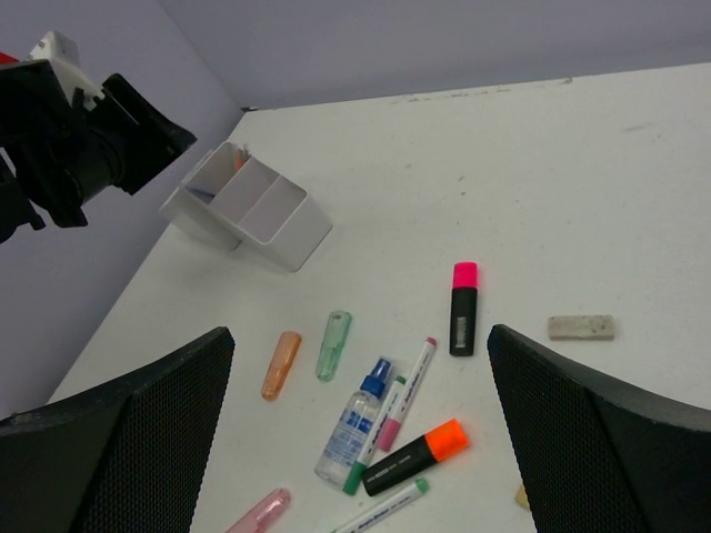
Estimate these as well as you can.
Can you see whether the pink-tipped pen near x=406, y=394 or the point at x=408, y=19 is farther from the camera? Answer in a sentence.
The farther one is the point at x=408, y=19.

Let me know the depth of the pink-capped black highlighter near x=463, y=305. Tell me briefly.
Approximately 17.8 inches.

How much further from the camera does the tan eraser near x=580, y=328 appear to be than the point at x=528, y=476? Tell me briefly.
Roughly 11.0 inches.

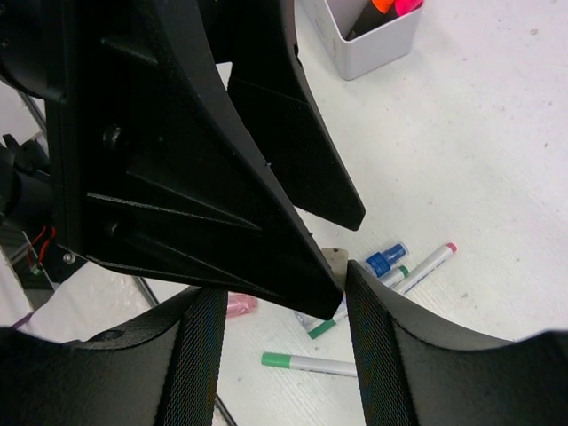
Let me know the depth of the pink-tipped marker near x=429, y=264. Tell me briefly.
Approximately 14.0 inches.

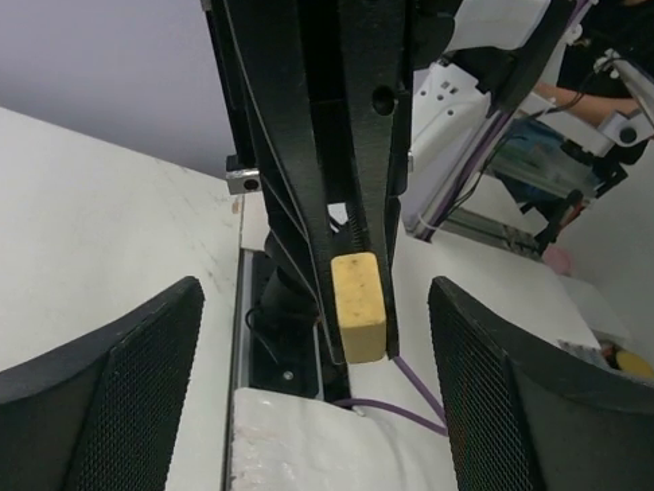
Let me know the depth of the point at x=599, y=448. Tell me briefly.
Approximately 2.5 inches.

